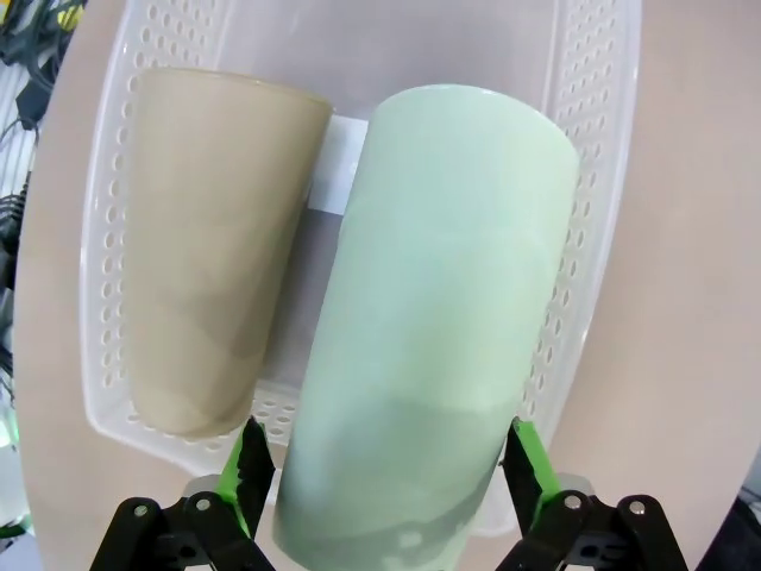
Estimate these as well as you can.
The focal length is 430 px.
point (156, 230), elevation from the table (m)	0.092
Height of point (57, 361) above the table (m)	0.000
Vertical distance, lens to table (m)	0.231
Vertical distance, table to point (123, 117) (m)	0.079
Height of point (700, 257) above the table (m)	0.000
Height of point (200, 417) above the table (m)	0.064
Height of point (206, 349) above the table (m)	0.073
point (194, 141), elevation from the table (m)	0.101
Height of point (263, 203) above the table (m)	0.081
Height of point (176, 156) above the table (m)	0.100
